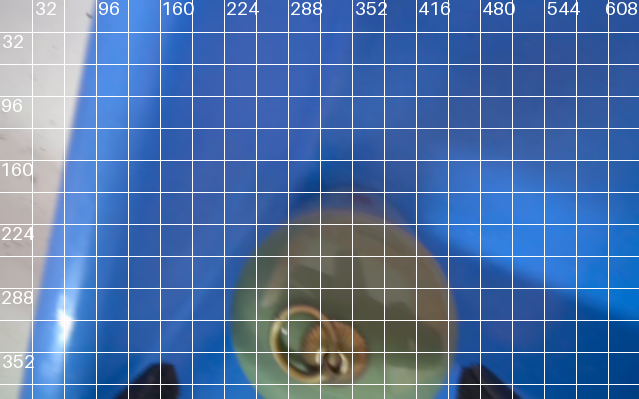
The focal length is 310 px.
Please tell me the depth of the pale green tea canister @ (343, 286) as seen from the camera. 9.5 cm
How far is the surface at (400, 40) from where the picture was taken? 17.1 cm
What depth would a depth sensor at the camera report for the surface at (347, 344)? 9.7 cm
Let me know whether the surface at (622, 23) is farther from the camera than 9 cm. yes
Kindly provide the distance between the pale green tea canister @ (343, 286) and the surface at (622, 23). 19.2 cm
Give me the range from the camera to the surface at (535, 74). 16.4 cm
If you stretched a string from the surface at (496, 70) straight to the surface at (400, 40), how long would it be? 5.4 cm
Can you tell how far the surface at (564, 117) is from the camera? 16.5 cm
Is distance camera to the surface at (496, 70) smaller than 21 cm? yes
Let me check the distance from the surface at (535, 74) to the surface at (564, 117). 2.7 cm
